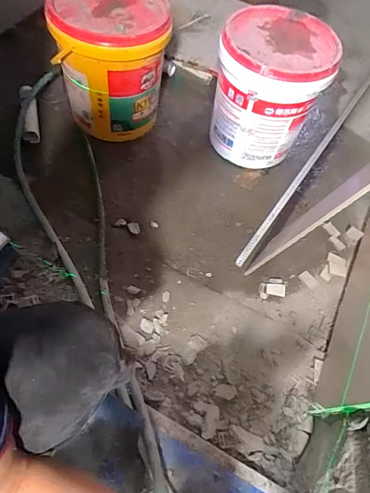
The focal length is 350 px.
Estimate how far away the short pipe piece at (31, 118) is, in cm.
106.4
